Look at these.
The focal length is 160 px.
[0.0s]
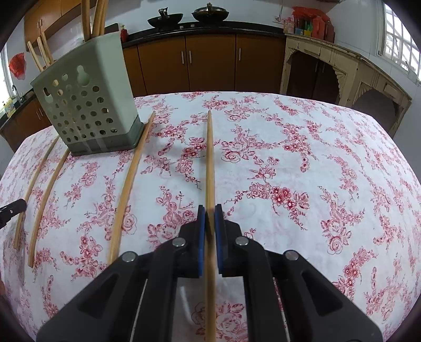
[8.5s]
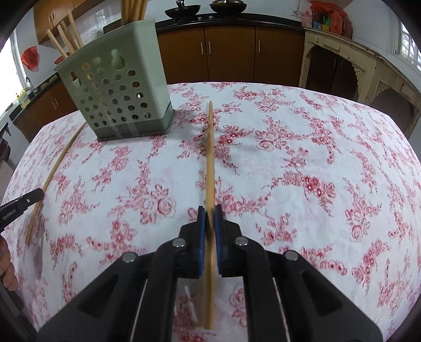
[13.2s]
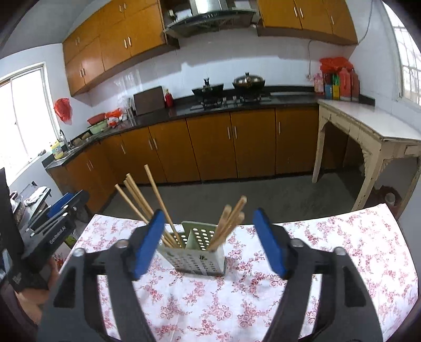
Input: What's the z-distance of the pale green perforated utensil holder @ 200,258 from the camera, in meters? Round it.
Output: Approx. 0.28 meters
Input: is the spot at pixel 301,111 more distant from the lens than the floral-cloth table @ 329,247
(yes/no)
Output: Yes
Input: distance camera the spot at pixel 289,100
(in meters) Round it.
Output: Approx. 1.21 meters
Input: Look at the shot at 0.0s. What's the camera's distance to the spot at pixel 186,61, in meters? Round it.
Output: Approx. 1.05 meters
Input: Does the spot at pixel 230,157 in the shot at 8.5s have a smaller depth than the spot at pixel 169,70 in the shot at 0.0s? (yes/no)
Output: Yes
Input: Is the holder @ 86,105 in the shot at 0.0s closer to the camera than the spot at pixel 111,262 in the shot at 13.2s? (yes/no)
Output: No
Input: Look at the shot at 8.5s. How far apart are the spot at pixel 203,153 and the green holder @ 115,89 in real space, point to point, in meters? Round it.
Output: Approx. 0.13 meters
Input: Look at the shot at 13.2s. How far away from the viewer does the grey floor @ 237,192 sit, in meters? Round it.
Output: Approx. 1.53 meters
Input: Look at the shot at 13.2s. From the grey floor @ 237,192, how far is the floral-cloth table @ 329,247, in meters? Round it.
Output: Approx. 1.22 meters
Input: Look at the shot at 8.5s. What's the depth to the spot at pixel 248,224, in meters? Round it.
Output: Approx. 0.12 meters
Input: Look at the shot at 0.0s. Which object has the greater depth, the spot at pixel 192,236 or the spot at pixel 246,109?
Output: The spot at pixel 246,109
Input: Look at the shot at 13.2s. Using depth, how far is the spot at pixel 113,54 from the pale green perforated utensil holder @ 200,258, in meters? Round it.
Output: Approx. 2.01 meters
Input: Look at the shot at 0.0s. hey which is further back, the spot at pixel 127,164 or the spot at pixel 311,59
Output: The spot at pixel 311,59
